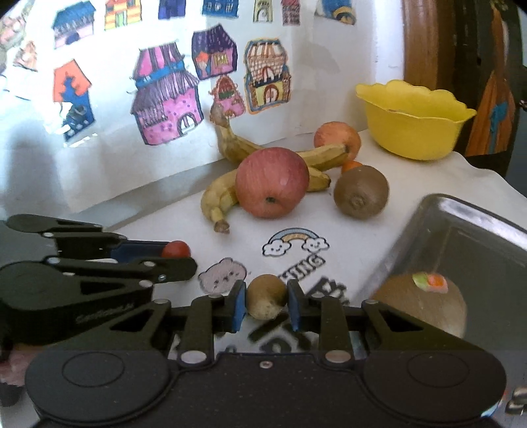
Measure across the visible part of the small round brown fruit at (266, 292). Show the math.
Physical size ≈ 2.6 cm
Endpoints: (265, 319), (268, 274)
Apparent size = sqrt((268 - 265)^2 + (319 - 274)^2) = 45 px
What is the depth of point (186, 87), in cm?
22.6
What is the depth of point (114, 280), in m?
0.103
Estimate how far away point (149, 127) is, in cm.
22.3
